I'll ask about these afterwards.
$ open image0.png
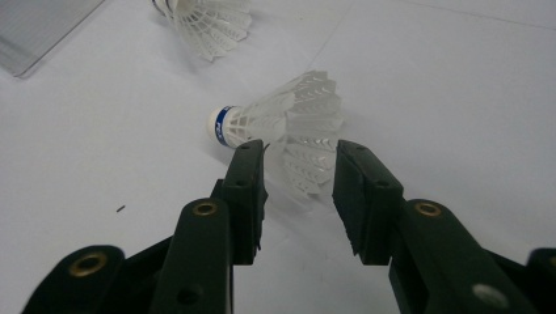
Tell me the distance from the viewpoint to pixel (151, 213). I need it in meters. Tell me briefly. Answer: 0.177 meters or so.
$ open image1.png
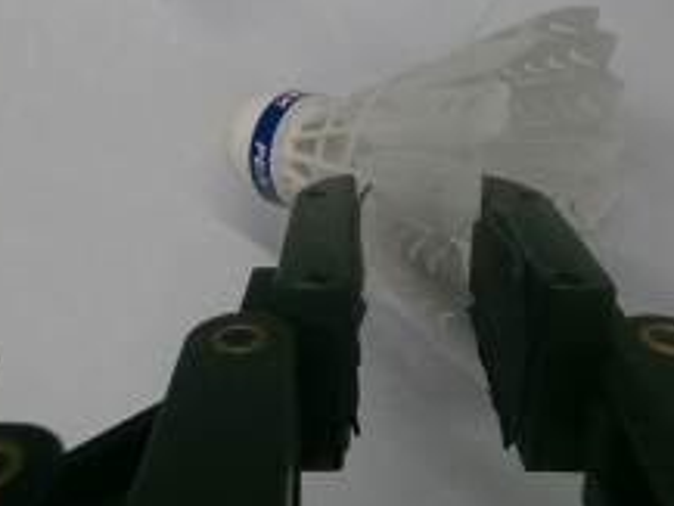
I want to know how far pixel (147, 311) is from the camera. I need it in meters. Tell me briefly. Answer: Around 0.157 meters.
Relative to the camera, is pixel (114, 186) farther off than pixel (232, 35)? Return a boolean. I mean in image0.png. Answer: false
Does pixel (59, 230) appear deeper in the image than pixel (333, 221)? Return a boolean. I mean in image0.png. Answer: true
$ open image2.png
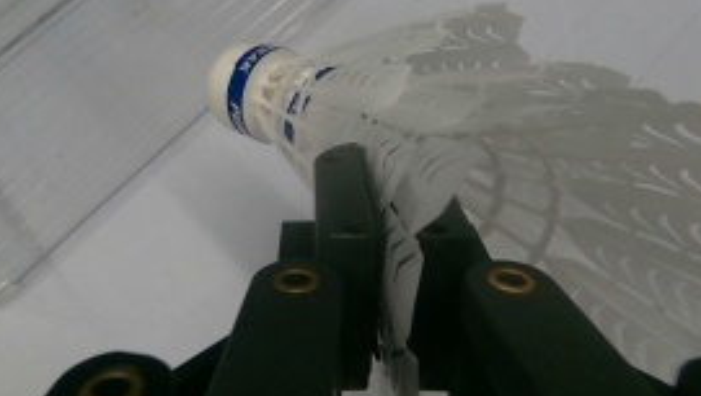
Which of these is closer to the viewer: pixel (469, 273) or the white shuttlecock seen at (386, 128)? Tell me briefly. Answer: That's pixel (469, 273).
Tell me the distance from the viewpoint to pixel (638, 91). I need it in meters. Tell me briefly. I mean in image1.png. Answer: I'd say 0.149 meters.
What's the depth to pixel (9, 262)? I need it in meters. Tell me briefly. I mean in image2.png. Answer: About 0.204 meters.
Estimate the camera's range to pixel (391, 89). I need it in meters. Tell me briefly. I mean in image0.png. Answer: The camera is 0.185 meters from pixel (391, 89).
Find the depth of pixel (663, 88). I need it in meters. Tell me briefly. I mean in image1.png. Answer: It's about 0.148 meters away.
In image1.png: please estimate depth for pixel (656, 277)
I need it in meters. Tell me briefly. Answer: Roughly 0.135 meters.
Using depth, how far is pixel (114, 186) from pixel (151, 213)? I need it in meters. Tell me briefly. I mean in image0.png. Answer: About 0.038 meters.
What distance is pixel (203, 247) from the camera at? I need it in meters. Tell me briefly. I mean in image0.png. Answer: 0.060 meters.
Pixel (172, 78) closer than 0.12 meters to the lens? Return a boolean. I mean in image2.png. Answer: false
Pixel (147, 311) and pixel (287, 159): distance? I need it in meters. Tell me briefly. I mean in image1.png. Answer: About 0.057 meters, straight-line.
